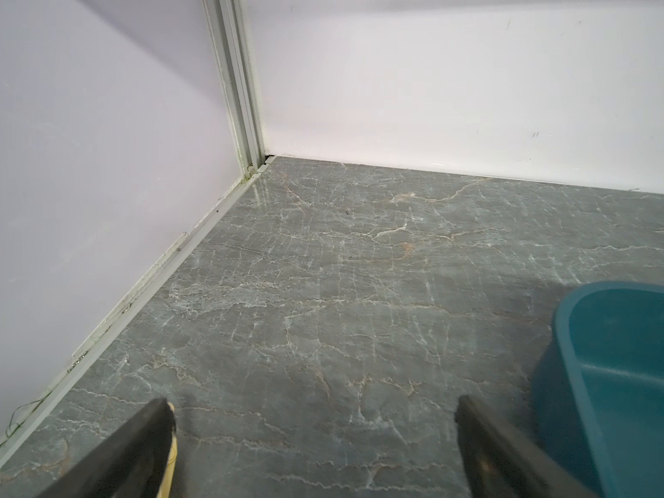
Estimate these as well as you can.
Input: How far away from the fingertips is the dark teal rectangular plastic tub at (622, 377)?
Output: Estimated at 21.7 cm.
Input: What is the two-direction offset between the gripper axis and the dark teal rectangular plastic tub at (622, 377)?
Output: It's 19.9 cm to the right and 5.9 cm down in the gripper's frame.
